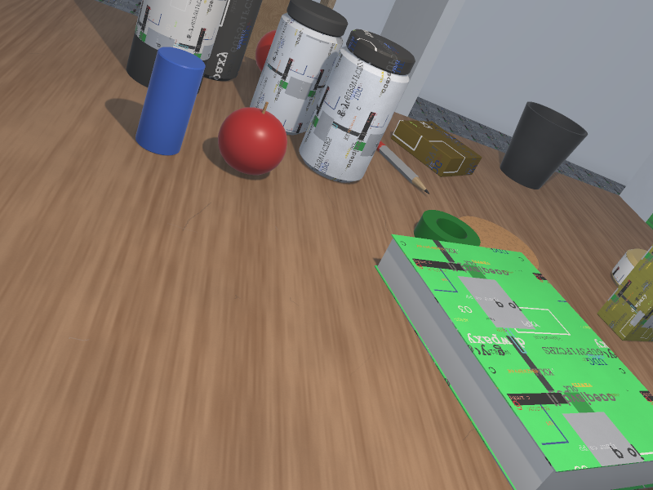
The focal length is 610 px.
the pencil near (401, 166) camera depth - 68.3 cm.
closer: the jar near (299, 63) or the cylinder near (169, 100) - The cylinder.
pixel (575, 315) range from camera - 49.1 cm.
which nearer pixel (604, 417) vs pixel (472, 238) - Pixel (604, 417).
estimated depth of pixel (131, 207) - 43.2 cm.
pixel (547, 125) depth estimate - 77.6 cm.
